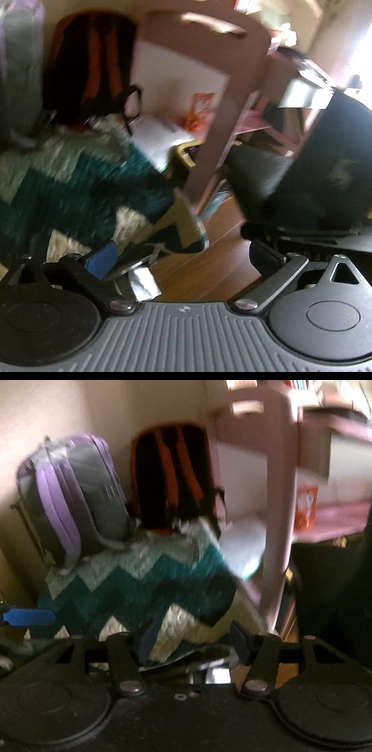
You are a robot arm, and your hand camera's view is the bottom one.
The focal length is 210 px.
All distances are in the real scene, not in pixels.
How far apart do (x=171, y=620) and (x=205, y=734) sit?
0.41m

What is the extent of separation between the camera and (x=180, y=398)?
0.56 meters

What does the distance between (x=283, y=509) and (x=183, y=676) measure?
0.62 meters

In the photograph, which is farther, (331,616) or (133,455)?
(133,455)

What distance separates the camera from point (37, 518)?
516 mm

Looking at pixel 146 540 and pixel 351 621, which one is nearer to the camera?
pixel 351 621

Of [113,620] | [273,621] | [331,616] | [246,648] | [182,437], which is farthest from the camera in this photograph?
[182,437]

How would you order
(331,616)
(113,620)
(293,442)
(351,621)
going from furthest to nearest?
(113,620)
(331,616)
(293,442)
(351,621)

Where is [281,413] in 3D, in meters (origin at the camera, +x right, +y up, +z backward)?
(0.138, 0.229, -0.232)

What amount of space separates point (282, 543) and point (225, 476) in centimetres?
47.0

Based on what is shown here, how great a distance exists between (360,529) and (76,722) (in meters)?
1.24

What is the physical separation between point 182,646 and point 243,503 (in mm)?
624

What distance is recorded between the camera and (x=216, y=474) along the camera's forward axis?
0.67 m

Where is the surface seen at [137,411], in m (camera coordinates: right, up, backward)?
(-0.170, 0.519, -0.562)

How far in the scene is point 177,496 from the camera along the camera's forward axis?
2.158 ft

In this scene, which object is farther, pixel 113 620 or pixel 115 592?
pixel 115 592

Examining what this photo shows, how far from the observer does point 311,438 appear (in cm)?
22.6

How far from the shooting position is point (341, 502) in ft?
2.85

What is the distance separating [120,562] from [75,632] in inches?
10.17

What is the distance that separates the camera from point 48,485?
0.46m

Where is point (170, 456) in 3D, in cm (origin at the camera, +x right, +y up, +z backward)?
(-5.2, 35.0, -61.4)

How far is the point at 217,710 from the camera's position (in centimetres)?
4.6

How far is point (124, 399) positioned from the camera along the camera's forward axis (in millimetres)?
528
